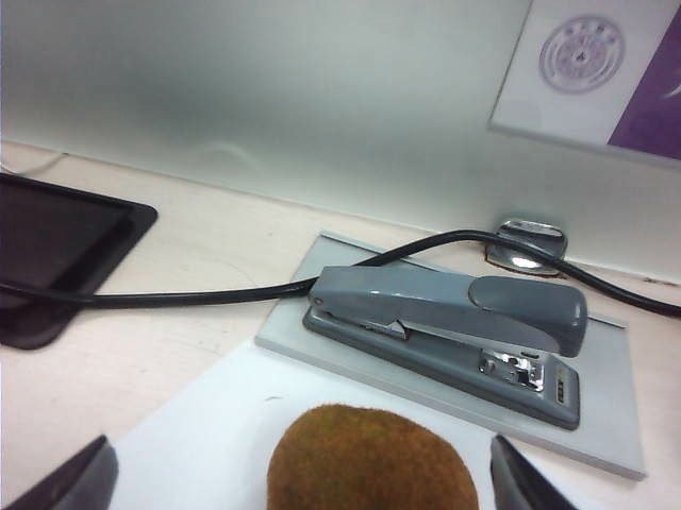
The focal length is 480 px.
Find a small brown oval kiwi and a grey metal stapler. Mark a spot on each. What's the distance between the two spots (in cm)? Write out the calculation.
Small brown oval kiwi: at (367, 462), depth ≈ 14.5 cm
Grey metal stapler: at (447, 325), depth ≈ 21.3 cm
Offset in the image plane ≈ 4.9 cm
Depth offset = 21.3 - 14.5 = 6.8 cm
Distance = √(offset in the image plane² + depth offset²) = √(4.9² + 6.8²) = 8.4 cm
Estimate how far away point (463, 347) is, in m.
0.228
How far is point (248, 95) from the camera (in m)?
0.283
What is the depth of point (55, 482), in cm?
7.8
